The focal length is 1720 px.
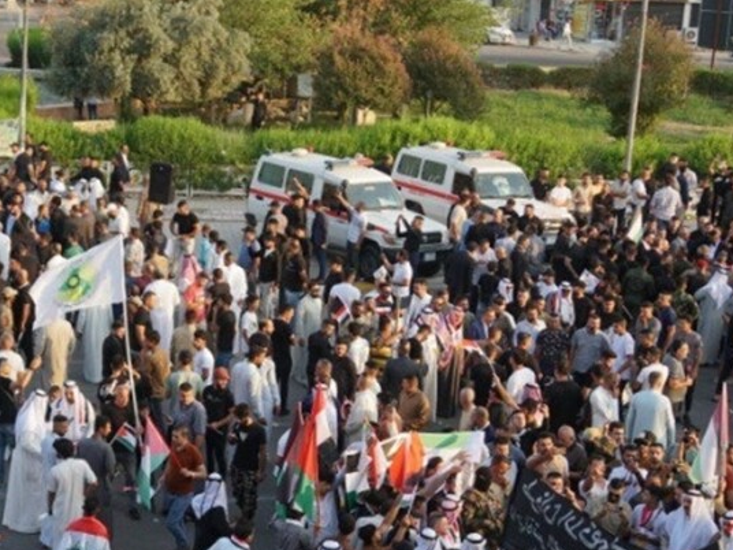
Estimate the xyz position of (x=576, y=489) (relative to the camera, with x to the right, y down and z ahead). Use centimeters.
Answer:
(184, 188, 1506)

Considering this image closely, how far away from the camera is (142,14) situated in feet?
134

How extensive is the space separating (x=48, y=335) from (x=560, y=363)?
563cm

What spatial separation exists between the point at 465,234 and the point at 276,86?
23.0 m

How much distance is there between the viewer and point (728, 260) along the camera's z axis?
2240 cm

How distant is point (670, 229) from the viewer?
83.6ft

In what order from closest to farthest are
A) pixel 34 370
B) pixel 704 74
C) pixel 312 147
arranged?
pixel 34 370
pixel 312 147
pixel 704 74

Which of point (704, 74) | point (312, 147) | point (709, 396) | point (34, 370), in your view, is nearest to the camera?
point (34, 370)

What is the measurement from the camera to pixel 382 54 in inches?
1632

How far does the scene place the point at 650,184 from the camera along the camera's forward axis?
28.8 m

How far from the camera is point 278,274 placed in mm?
22689

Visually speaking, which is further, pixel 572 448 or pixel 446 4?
pixel 446 4

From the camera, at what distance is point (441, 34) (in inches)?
1744

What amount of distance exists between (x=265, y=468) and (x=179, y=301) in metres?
3.35

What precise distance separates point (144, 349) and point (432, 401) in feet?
11.4

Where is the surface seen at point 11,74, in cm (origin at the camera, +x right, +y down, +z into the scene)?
(-981, -554, 4746)

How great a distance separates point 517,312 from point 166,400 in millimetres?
4617

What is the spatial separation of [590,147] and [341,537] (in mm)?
25889

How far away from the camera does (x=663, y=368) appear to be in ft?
58.5

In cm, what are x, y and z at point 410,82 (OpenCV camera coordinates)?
(111, -481, 4297)

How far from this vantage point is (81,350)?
22474mm

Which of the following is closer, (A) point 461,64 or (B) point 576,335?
(B) point 576,335

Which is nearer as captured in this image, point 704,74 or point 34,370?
point 34,370
